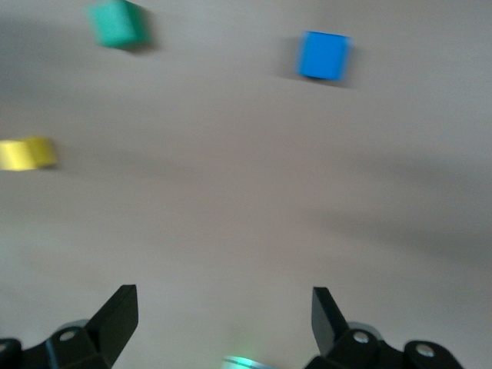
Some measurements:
Scanning the image from right to left, is the green cube seen at (x=117, y=19) passed before the blue block seen at (x=324, y=55)?
1: yes
2: no
Answer:
2
Suppose the picture is rotated 180 degrees. Which side of the gripper would the blue block seen at (x=324, y=55) then be on, right or left?
1: left
2: right
Answer:
1
Which image direction, right or left, takes a centred tool away from the green cube seen at (x=117, y=19)?
1: right
2: left
Answer:
1
